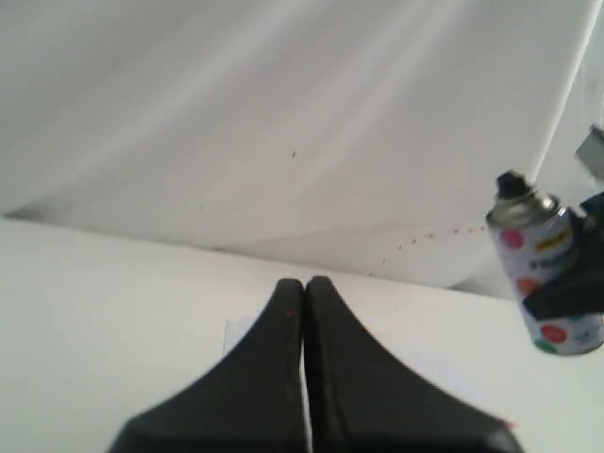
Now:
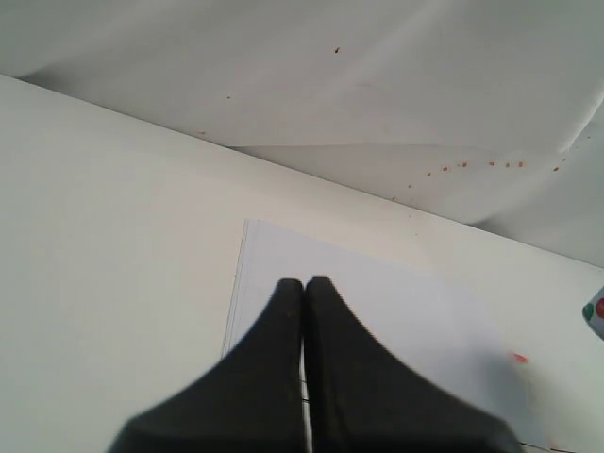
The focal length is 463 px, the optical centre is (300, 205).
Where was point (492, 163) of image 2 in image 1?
[456, 231]
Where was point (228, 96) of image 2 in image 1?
[203, 205]
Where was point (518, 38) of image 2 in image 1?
[453, 124]
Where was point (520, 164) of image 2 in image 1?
[482, 228]
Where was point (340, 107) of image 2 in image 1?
[306, 200]
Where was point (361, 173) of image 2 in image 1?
[337, 255]
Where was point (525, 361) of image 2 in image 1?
[511, 427]
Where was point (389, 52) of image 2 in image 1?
[342, 150]
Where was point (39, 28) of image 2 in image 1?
[24, 172]
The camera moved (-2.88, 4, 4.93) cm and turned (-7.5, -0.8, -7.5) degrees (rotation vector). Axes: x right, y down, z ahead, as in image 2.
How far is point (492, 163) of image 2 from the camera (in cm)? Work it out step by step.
Same point in image 1: (456, 231)
Lens distortion: small
With the camera's turn undone = (456, 231) rotated by (7.5, 0.8, 7.5) degrees = (462, 191)
Parallax in x = 462 − 492 = -30 px
Pixels from centre = 462 − 300 = 162 px
Depth = (focal length × move right − pixels from centre × move ahead) ÷ parallax = (463 × (-2.88) − 162 × 4.93) ÷ (-30) = (-1333.44 − 798.66) ÷ (-30) = -2132.1 ÷ (-30) = 71.1 cm
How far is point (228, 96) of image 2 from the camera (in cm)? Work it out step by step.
Same point in image 1: (203, 205)
Lens distortion: small
With the camera's turn undone = (203, 205) rotated by (7.5, 0.8, 7.5) degrees = (214, 132)
Parallax in y = 132 − 96 = 36 px
Pixels from centre = 132 − 205 = -73 px
Depth = (focal length × move down − pixels from centre × move ahead) ÷ parallax = (463 × 4 − (-73) × 4.93) ÷ 36 = (1852 − (-359.89)) ÷ 36 = 2211.89 ÷ 36 = 61.4 cm
